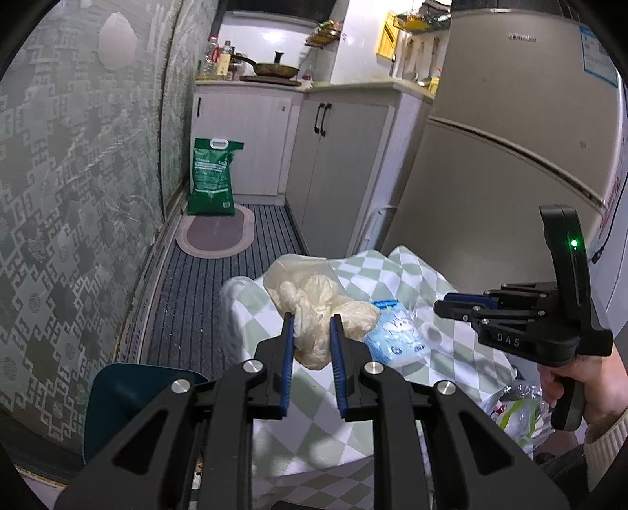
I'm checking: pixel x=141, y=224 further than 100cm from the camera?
No.
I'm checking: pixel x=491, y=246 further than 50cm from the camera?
No.
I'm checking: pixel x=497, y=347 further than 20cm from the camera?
No.
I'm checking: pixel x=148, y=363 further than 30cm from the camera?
Yes.
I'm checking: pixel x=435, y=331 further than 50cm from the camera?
No.
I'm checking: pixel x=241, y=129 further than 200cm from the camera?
No.
